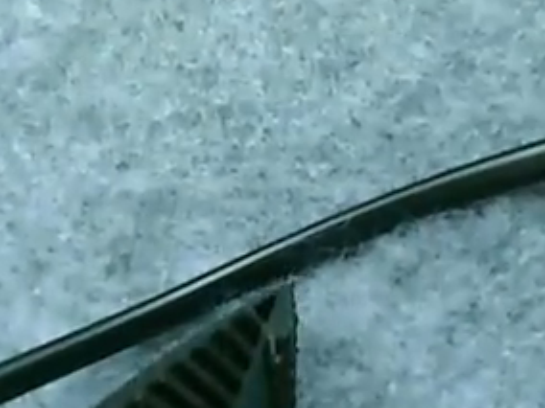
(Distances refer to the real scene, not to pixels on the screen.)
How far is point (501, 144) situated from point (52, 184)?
68 millimetres

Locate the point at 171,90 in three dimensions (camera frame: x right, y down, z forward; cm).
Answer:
(-1.5, -1.7, 13.0)

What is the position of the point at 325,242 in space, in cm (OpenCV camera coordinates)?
(0.8, 0.5, 12.3)

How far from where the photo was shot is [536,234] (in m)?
0.12

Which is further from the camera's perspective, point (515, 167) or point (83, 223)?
point (83, 223)

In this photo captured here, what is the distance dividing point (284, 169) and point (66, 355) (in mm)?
42

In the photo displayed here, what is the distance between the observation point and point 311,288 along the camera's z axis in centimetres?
12.6

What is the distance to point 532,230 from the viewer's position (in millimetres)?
117

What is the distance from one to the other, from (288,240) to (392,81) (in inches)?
1.07

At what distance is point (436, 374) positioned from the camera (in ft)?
0.40

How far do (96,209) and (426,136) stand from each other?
5.1cm

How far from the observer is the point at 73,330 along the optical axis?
13.5cm

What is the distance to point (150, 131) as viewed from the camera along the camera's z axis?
0.430 feet

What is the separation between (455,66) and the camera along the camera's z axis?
119 millimetres

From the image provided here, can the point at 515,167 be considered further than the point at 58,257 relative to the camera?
No

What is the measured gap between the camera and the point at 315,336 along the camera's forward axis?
0.13 m
